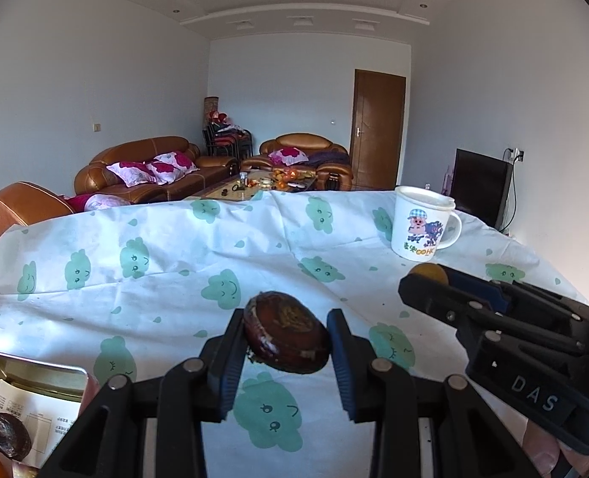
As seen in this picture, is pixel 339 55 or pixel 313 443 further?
pixel 339 55

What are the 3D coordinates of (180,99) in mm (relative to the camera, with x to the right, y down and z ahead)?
(-1747, -2207, 3327)

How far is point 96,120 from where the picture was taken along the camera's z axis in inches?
76.13

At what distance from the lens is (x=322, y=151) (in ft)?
11.88

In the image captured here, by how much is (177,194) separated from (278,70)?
3.00m

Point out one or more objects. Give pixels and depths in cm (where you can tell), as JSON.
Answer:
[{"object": "cloud-print tablecloth", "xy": [168, 266], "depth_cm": 30.3}, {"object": "metal tin", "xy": [37, 370]}, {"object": "dark brown wrinkled fruit", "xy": [287, 338], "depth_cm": 9.6}]

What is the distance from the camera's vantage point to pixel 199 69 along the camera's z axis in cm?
358.6

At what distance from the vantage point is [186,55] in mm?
3140

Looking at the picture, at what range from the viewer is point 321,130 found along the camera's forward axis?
4042 millimetres

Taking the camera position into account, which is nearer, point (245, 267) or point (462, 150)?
point (245, 267)

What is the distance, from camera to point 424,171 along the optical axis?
3.19 meters

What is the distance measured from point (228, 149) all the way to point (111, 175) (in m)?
2.15

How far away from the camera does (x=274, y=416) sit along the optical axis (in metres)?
0.15

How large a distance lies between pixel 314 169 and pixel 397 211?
309.1 centimetres

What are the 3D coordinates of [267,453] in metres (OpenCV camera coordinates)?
(-0.016, 0.132, 0.119)

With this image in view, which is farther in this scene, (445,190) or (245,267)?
(445,190)

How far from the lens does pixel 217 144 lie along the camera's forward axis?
380.7 cm

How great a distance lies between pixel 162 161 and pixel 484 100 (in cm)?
331.5
